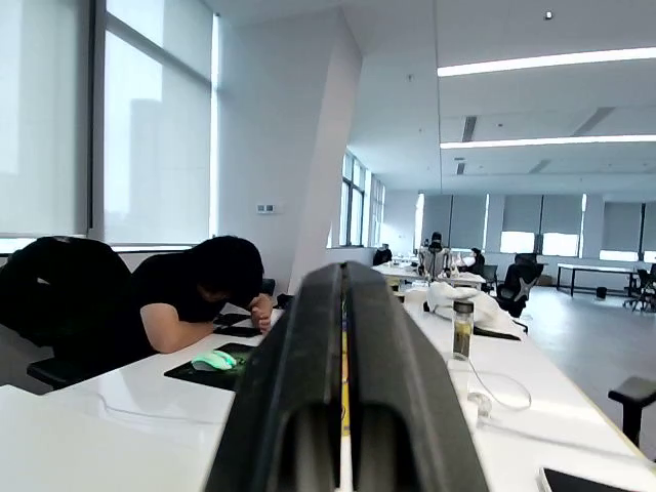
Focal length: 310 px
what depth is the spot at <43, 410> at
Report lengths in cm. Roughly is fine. 59 centimetres
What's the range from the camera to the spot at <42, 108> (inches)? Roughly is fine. 59 inches
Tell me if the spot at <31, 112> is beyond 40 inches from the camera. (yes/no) yes
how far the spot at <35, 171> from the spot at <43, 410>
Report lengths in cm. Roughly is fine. 146 centimetres
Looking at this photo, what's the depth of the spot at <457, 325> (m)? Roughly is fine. 1.00 metres
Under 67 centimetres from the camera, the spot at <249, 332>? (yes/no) no
